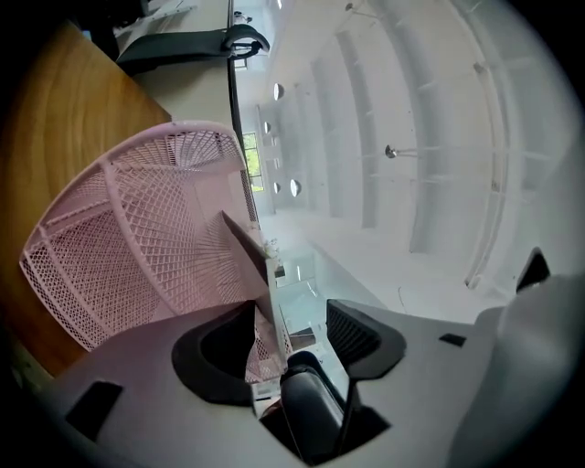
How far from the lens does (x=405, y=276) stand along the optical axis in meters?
1.701

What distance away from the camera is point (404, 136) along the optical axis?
176.5cm

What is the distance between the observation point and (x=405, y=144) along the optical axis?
180.9 centimetres

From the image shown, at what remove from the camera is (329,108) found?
3.121m

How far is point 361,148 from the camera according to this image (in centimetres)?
276.8

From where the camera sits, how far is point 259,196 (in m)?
6.315

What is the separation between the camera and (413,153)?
1.623 metres

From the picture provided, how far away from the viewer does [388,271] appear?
1908mm

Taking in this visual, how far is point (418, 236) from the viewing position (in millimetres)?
1937
